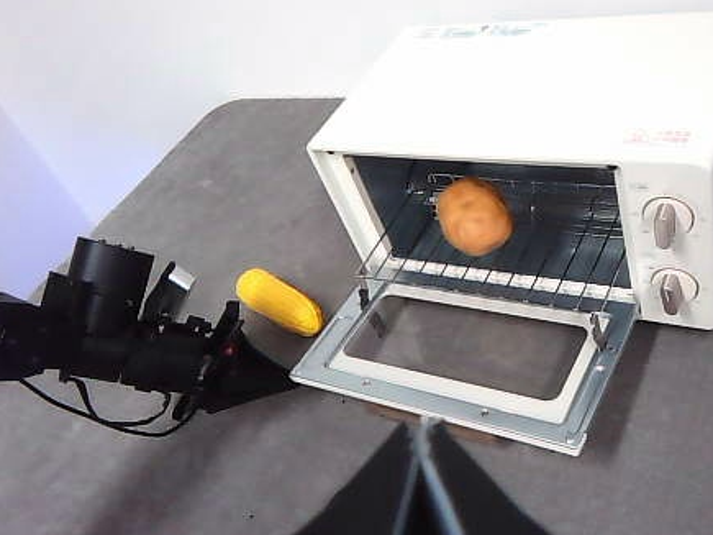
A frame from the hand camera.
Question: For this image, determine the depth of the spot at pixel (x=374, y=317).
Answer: 795 millimeters

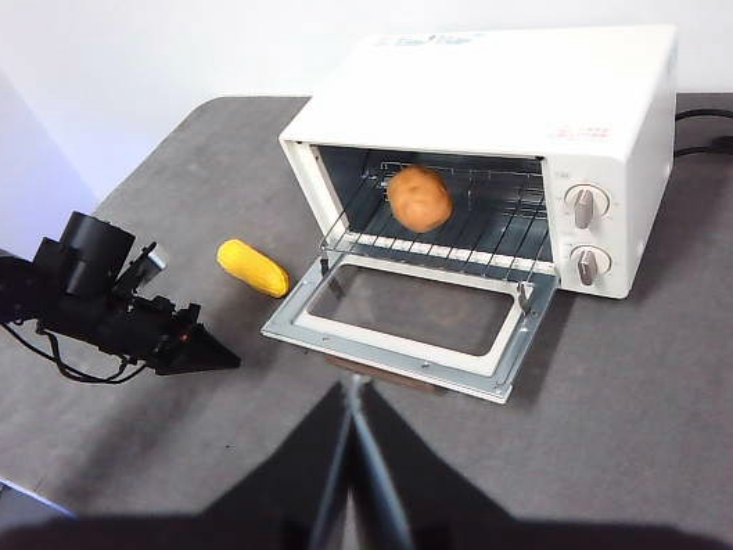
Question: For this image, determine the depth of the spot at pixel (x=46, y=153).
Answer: 1682 millimeters

